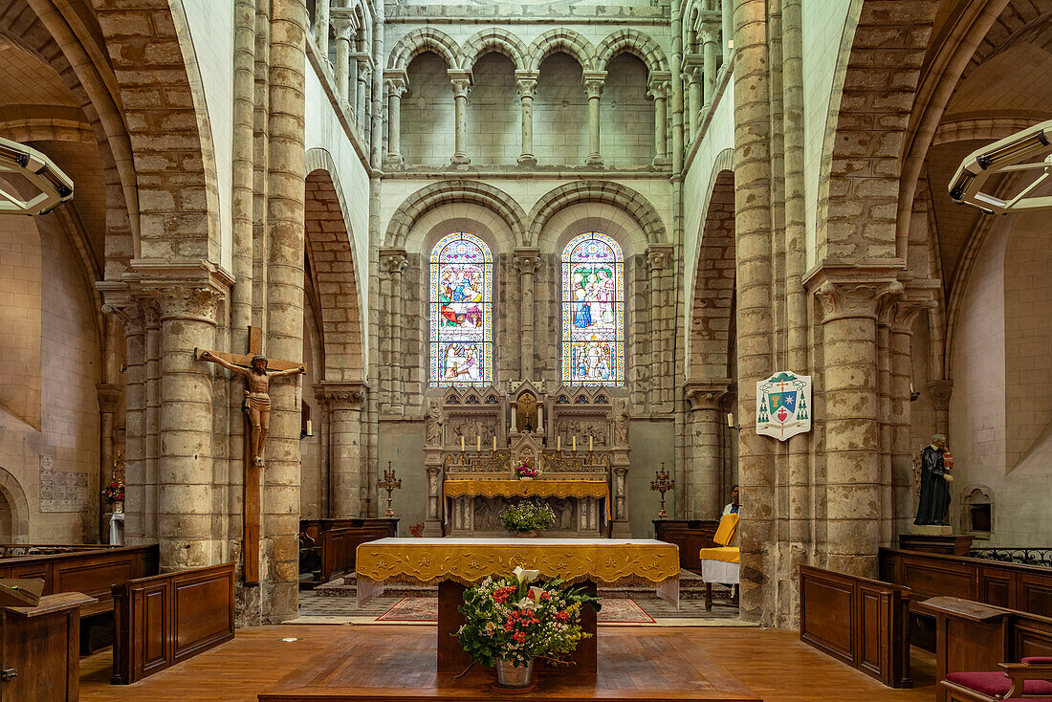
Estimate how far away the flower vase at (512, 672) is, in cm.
688.3
